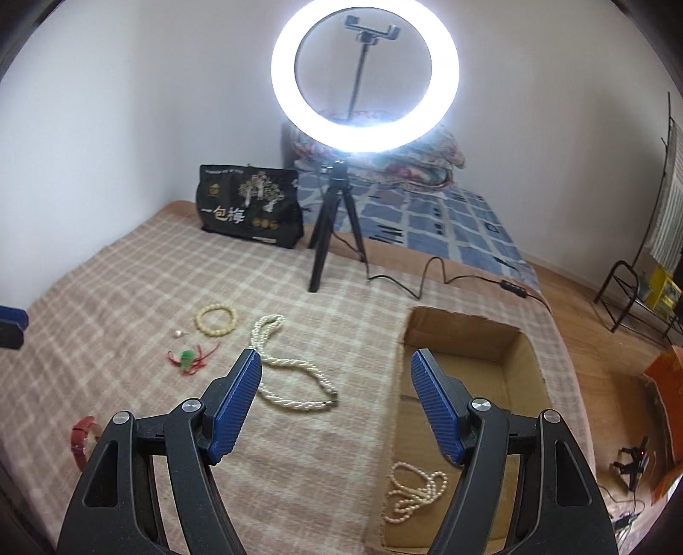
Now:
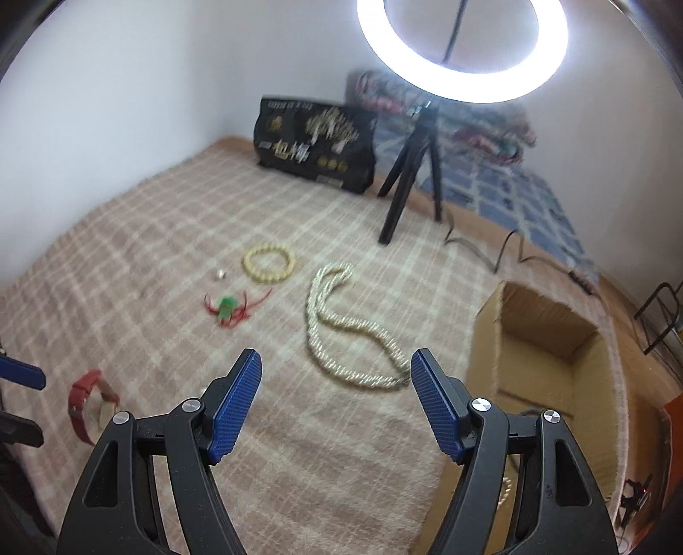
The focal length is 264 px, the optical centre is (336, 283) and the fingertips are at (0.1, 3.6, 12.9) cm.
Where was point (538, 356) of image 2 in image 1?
[464, 365]
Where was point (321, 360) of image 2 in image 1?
[263, 393]
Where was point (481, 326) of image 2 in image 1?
[397, 349]
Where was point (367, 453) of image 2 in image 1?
[309, 462]
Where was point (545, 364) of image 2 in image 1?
[471, 370]
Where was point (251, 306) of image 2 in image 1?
[205, 357]
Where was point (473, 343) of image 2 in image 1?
[395, 364]
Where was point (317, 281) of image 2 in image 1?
[256, 331]
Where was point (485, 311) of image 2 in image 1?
[400, 336]
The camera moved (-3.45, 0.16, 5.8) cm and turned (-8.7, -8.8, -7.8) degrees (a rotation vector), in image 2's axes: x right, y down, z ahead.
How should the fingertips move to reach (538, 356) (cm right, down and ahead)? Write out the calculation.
In image 1: (464, 365)
Lens distortion: too large to triangulate
Depth ≈ 22.2 cm
Right of the camera ≈ 22.7 cm
Down from the camera ≈ 8.2 cm
Offset = (right, down, depth) − fingertips = (22.7, 8.2, 22.2) − (0.1, 3.6, 12.9) = (22.6, 4.6, 9.3) cm
Is that point where the fingertips would close? no
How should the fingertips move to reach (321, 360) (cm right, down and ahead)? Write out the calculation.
In image 1: (263, 393)
Lens distortion: too large to triangulate
Depth ≈ 21.1 cm
Right of the camera ≈ -1.2 cm
Down from the camera ≈ 6.4 cm
Offset = (right, down, depth) − fingertips = (-1.2, 6.4, 21.1) − (0.1, 3.6, 12.9) = (-1.3, 2.8, 8.2) cm
Is that point where the fingertips would close? no
